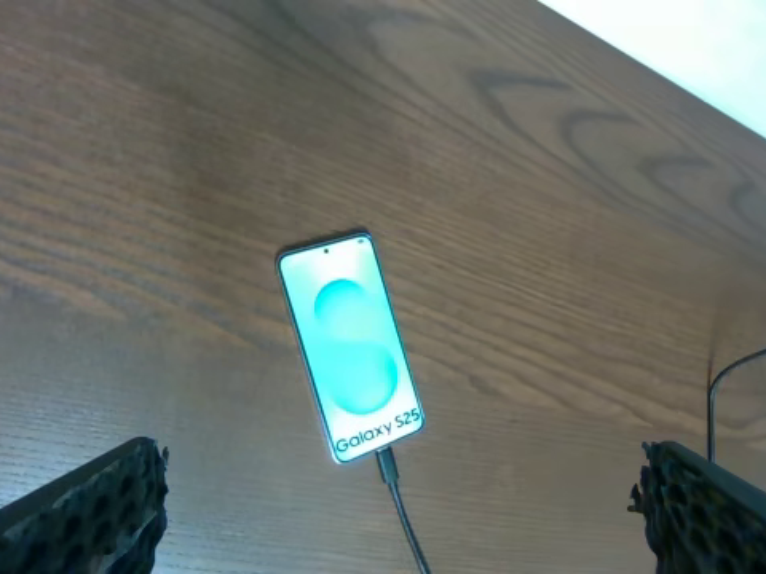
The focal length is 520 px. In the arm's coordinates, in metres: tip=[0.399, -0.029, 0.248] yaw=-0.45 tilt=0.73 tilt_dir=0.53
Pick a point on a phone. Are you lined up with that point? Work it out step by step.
Phone: at (331, 273)
Where the gripper would land if lowered straight down: (216, 386)
Offset right in the image ≈ 0.068 m
Offset up in the image ≈ 0.075 m
Image right, in the arm's axes = (cos(yaw), sin(yaw)) = (cos(-0.45), sin(-0.45)) = (0.900, -0.435)
Image up, in the arm's axes = (-sin(yaw), cos(yaw)) = (0.435, 0.900)
Move = offset right * image right + offset up * image up = 0.068 * (0.900, -0.435) + 0.075 * (0.435, 0.900) = (0.094, 0.038) m
New position = tip + move = (0.399, -0.029) + (0.094, 0.038) = (0.493, 0.009) m
Length of the move = sqrt(0.094^2 + 0.038^2) = 0.101 m
Lined up (within 0.02 m)? 0.101 >= 0.02, so no
